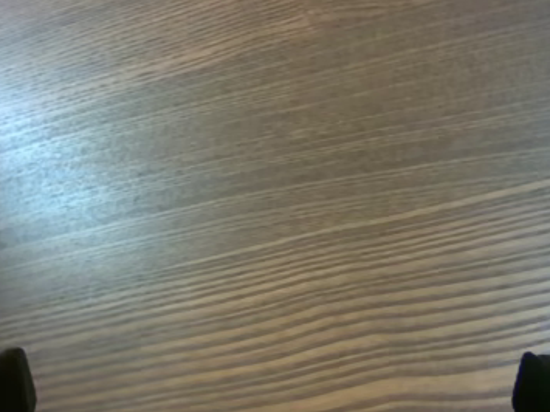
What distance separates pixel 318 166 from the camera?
0.311 meters

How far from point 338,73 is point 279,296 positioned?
0.475ft

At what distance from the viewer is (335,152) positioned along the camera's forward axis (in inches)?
12.13

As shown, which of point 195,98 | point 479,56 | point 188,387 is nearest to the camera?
point 479,56

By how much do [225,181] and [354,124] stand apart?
0.088m

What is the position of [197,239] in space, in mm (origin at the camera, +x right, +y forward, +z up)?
(-50, 329, -22)

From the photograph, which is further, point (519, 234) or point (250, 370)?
point (250, 370)

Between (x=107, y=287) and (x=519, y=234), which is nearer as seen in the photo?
(x=519, y=234)

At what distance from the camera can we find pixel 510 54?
28.5 cm

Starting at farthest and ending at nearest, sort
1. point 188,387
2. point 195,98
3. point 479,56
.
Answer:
point 188,387 → point 195,98 → point 479,56

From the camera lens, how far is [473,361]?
31.0 centimetres

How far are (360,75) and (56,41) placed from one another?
0.200 metres

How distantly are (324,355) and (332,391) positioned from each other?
24mm

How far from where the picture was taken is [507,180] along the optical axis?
0.963 ft

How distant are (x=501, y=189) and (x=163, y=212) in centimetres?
21.1

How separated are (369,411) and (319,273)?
95mm

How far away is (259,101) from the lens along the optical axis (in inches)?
12.29

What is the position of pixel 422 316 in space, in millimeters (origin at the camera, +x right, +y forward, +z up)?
(91, 311, -69)

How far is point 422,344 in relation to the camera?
1.028ft

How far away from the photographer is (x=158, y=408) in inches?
13.70

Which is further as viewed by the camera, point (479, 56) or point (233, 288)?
point (233, 288)

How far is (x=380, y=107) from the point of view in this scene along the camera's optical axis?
30.1 cm

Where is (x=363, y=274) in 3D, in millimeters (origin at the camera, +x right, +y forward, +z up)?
(55, 314, -43)
